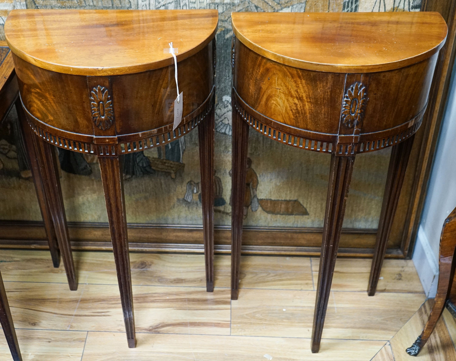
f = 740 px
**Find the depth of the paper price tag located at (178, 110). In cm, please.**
143.8

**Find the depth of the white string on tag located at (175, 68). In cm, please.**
138.1

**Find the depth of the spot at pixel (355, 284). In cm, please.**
193.2

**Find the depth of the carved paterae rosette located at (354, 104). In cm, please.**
136.1

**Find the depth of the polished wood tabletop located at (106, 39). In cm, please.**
144.0

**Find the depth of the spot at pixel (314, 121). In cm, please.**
139.2

